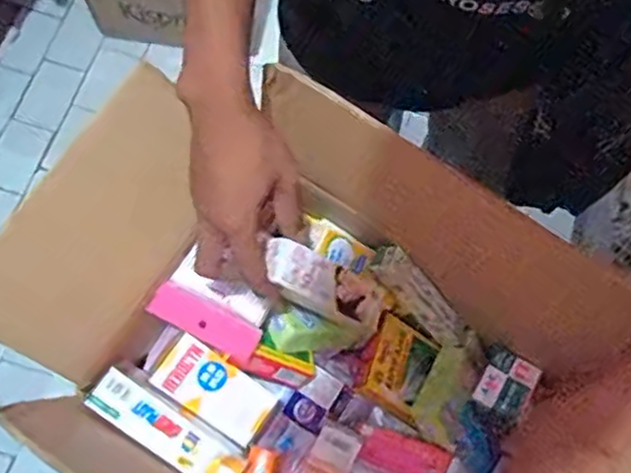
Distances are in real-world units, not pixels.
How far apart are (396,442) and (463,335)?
0.129 metres

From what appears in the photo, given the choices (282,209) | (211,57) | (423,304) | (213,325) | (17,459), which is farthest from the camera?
(17,459)

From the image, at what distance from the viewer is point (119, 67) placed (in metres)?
1.376

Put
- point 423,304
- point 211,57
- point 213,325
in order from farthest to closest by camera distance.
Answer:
point 423,304, point 213,325, point 211,57

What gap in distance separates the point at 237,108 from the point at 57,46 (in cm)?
110.6

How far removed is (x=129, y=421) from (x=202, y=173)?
217 millimetres

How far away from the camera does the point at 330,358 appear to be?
0.660 m

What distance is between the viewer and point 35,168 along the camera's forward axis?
1304mm

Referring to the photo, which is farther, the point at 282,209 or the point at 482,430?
the point at 482,430

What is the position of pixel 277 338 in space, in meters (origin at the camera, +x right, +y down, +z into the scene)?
(-0.034, 0.092, 0.577)

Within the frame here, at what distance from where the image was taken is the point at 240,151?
1.479 ft

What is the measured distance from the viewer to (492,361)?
0.655 meters

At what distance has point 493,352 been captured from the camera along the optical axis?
658mm

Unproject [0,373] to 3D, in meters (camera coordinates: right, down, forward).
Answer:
(-0.586, 0.256, 1.209)

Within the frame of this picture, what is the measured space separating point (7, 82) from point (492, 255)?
3.696 feet

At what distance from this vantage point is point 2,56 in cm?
135.9

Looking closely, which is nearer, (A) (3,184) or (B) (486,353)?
(B) (486,353)

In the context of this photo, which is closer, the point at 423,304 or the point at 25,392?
the point at 423,304

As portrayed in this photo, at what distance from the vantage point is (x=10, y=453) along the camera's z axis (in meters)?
1.168

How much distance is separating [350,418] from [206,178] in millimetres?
303

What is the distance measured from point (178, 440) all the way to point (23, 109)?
103.8cm

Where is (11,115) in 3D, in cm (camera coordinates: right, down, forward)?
(-62.4, -24.8, 133.3)

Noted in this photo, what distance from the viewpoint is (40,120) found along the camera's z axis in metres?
1.333
